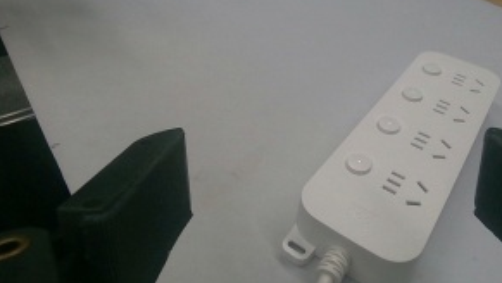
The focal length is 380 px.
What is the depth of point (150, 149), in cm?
8.3
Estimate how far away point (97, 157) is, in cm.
24.7
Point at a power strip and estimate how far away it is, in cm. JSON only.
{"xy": [406, 152], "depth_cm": 22.5}
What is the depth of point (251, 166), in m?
0.251
